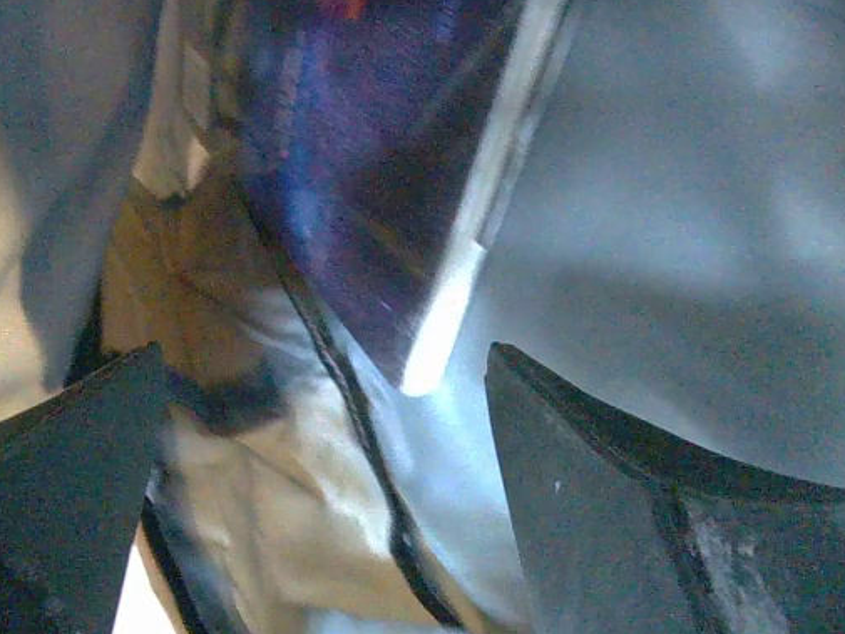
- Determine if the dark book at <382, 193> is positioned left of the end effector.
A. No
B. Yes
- A.
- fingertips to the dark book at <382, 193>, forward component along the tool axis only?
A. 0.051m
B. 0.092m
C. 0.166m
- B.
